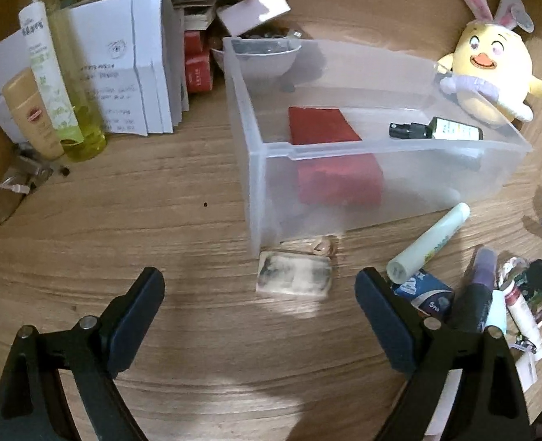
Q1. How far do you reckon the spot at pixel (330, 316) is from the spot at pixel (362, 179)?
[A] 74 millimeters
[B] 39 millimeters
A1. A

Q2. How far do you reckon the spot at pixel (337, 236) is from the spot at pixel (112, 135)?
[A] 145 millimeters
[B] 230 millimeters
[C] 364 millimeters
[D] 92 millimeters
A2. B

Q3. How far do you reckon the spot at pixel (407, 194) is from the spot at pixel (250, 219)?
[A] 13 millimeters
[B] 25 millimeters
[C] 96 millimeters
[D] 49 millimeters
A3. C

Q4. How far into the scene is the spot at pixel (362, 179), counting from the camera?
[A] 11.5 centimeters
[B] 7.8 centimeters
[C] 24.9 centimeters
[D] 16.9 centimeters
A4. A

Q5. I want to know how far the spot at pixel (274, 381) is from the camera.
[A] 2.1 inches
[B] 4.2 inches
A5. B

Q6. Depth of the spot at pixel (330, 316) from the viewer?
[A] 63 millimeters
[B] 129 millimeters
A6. B

